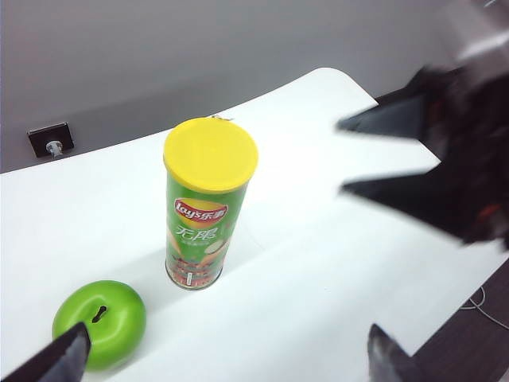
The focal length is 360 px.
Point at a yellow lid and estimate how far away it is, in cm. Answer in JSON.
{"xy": [211, 154], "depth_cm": 26.9}
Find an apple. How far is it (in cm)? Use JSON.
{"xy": [108, 305], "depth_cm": 32.8}
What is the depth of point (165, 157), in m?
0.259
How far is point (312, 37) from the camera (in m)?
1.115
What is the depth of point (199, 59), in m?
0.928
